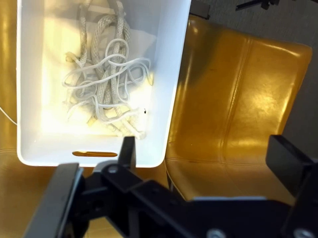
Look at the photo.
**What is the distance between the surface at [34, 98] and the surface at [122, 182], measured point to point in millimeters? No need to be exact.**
about 501 millimetres

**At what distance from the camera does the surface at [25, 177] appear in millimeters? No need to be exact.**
about 544 millimetres

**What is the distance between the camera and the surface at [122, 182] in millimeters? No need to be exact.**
about 102 millimetres

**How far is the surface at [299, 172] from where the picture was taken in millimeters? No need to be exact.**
about 121 millimetres

